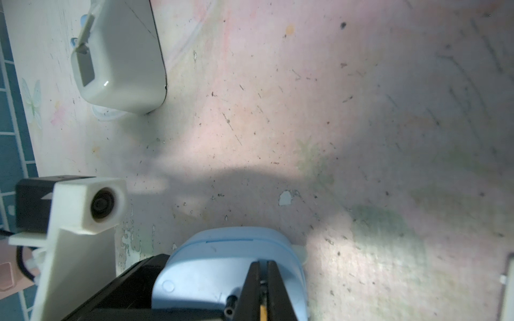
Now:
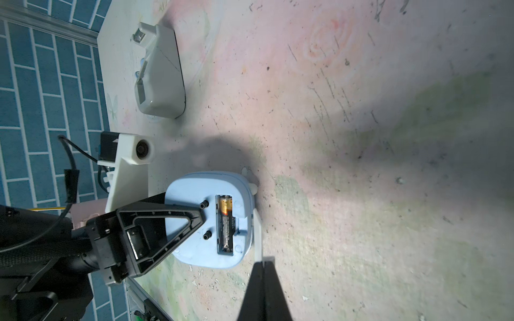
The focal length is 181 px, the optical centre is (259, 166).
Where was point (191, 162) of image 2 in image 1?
[178, 181]
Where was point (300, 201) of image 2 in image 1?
[407, 250]
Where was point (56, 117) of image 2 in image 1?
out of view
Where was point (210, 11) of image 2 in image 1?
out of view
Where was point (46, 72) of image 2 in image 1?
out of view
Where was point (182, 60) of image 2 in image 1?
[160, 20]
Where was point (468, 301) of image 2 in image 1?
out of view
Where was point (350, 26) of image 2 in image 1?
out of view
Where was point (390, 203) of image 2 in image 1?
out of view
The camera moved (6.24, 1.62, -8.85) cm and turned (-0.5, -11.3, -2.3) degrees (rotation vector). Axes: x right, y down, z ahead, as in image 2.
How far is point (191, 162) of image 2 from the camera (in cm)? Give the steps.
Match in image 1: (178, 181)
Lens distortion: small
With the camera's turn undone = (178, 181) rotated by (0.5, 11.3, 2.3) degrees = (217, 176)
Disparity in x = 217 − 191 = 26 px
Pixels from centre = 217 − 259 = -42 px
Depth = (focal length × move right − pixels from centre × move ahead) / disparity = (181 × 6.24 − (-42) × (-8.85)) / 26 = (1129.44 − 371.7) / 26 = 757.74 / 26 = 29.1 cm
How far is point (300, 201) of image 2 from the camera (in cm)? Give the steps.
Match in image 1: (407, 250)
Lens distortion: small, but non-square pixels can throw off triangulation
Estimated depth ≈ 17.4 cm
